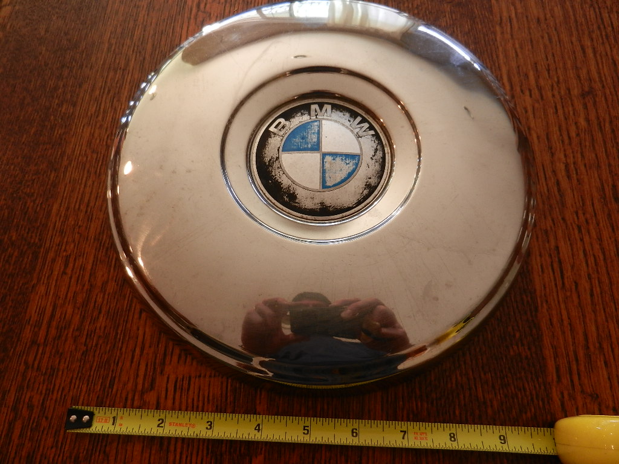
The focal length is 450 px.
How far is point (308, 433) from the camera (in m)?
0.23
